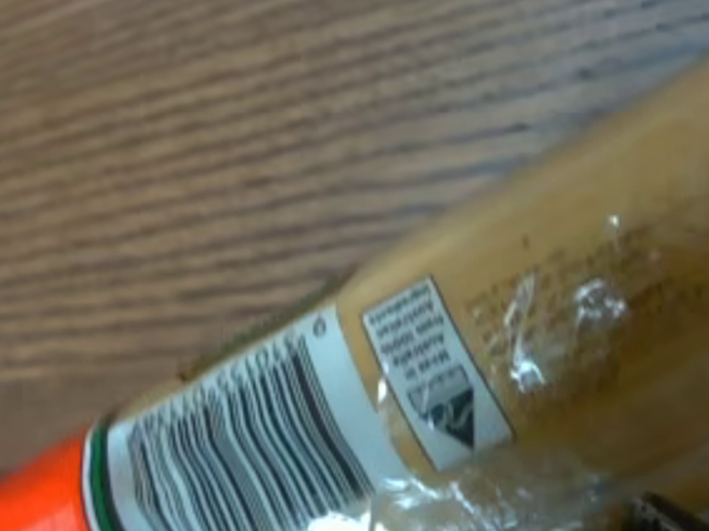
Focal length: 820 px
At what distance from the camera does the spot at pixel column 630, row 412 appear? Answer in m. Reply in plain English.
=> The range from the camera to the spot at pixel column 630, row 412 is 0.103 m.
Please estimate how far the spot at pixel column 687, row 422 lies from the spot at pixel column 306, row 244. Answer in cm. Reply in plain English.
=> The Euclidean distance from the spot at pixel column 687, row 422 to the spot at pixel column 306, row 244 measures 6.7 cm.
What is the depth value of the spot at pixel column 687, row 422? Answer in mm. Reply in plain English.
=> Measured from the camera, the spot at pixel column 687, row 422 is 102 mm away.
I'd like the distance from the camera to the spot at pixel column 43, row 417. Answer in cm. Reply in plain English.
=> From where the picture was taken, the spot at pixel column 43, row 417 is about 16.3 cm away.
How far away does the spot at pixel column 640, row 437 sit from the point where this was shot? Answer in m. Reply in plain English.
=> The spot at pixel column 640, row 437 appears at a camera distance of 0.103 m.
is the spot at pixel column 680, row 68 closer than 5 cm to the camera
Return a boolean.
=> false
